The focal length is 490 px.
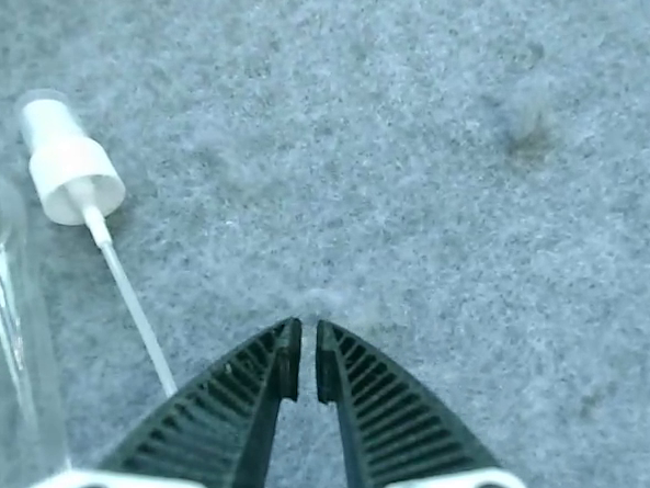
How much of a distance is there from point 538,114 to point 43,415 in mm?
176

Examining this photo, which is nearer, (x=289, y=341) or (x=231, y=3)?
(x=289, y=341)

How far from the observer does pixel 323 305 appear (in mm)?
146

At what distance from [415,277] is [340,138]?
0.174 feet

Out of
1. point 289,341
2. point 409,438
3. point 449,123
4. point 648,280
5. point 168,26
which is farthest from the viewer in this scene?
point 168,26

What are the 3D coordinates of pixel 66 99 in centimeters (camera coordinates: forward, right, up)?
(17.5, -9.0, 5.1)

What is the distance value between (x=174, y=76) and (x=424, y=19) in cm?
9.2

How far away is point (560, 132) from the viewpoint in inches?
6.28

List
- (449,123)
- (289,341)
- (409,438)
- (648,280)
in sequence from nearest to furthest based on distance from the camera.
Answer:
(409,438)
(289,341)
(648,280)
(449,123)

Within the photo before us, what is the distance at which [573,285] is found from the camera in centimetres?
14.3

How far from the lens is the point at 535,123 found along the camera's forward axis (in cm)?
16.1

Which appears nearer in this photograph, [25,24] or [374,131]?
[374,131]

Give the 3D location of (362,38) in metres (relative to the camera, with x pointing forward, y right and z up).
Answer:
(0.176, 0.013, 0.074)

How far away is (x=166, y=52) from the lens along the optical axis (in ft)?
0.589

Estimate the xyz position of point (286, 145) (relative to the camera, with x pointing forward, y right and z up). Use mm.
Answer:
(164, -13, 33)

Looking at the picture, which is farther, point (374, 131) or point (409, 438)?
point (374, 131)

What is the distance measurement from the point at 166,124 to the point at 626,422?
165mm

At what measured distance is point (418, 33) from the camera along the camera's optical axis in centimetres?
17.6

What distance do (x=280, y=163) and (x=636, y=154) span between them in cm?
11.4

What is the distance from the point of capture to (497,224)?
15.1 centimetres

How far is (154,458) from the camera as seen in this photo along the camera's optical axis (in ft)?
0.260

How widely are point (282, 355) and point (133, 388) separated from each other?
5.8cm

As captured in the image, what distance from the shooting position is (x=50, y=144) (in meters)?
0.149
